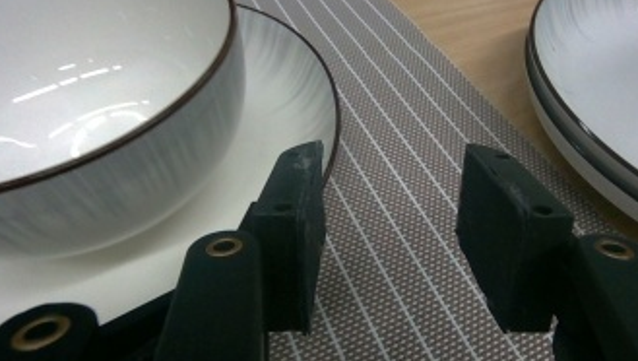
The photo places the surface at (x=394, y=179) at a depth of 17.5cm.
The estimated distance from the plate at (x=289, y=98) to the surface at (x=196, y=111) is 8.5cm.
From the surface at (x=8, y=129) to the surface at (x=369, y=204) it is 13.3cm.
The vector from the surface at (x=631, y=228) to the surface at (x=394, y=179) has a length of 9.4cm.
